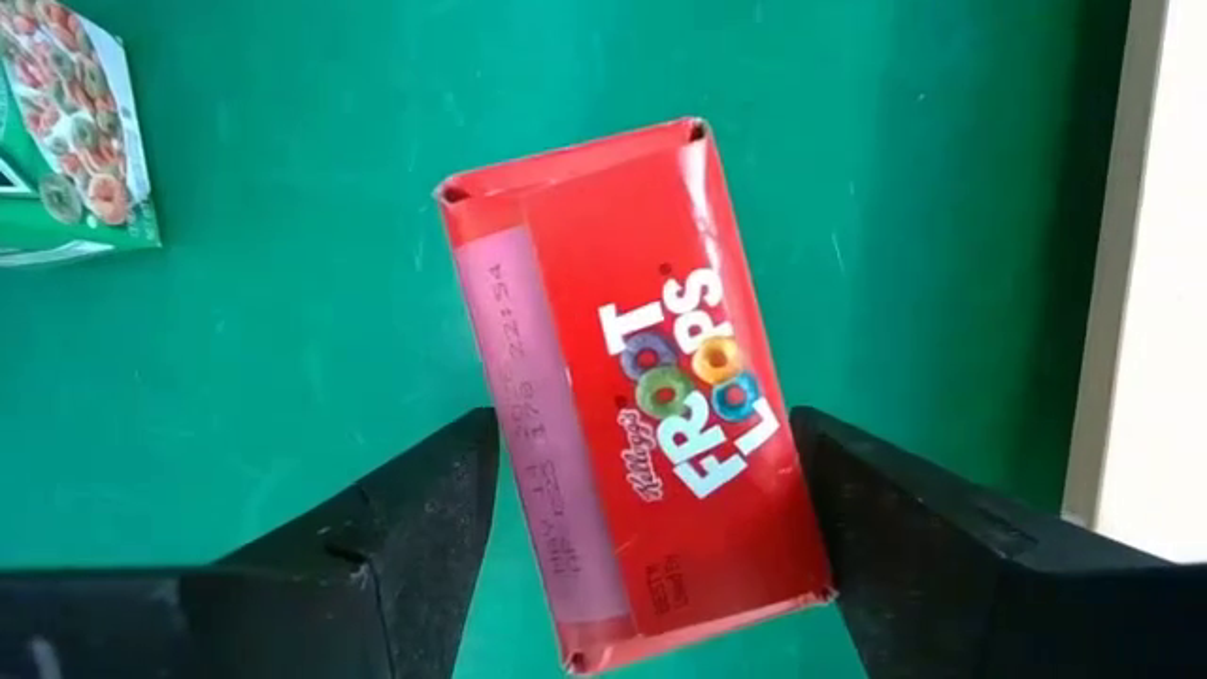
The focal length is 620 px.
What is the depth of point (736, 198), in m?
0.203
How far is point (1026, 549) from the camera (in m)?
0.061
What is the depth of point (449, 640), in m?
0.083
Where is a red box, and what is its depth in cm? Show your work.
Position in the image: (600, 261)
Edge pixels: (571, 150), (703, 636)
Apparent size = √((703 − 571)² + (636 − 150)²) = 504 px
Real size ≈ 6.8 cm
Distance from the camera = focal length × real size / apparent size = 620 × 6.8 / 504 = 8.4 cm
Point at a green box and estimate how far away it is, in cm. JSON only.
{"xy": [78, 214], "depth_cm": 17.0}
